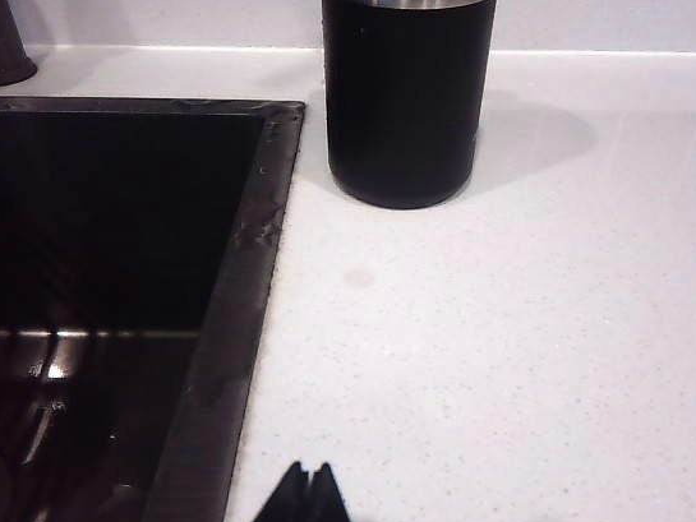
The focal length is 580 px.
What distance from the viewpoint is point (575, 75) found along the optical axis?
1.508 ft

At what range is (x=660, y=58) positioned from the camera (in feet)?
1.602

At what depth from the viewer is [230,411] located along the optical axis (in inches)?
8.27

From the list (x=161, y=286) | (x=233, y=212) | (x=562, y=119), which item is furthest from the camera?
(x=161, y=286)

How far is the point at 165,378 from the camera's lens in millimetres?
478

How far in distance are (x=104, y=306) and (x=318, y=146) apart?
24.9 centimetres

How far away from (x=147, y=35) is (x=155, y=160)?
152mm

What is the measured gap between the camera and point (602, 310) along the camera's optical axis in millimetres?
252

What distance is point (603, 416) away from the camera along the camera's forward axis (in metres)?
0.210

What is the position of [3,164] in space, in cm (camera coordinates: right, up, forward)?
(-24.2, 6.8, 42.0)

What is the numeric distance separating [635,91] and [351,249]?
0.953 feet

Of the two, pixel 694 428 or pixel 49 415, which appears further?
pixel 49 415

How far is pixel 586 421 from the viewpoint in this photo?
20.8 cm

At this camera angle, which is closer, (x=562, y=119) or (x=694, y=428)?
(x=694, y=428)

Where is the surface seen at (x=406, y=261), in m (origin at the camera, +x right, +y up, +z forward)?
(0.029, 0.000, 0.282)

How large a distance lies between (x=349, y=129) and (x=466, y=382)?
14.5cm

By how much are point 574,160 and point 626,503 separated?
228mm

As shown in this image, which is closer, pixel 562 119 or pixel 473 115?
pixel 473 115

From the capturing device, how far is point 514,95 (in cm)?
43.4

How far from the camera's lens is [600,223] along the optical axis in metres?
0.304

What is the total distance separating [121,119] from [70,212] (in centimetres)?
9.2

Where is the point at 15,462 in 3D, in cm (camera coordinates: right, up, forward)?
(-23.4, -14.3, 42.1)

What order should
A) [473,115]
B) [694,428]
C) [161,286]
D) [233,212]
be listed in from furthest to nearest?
1. [161,286]
2. [233,212]
3. [473,115]
4. [694,428]
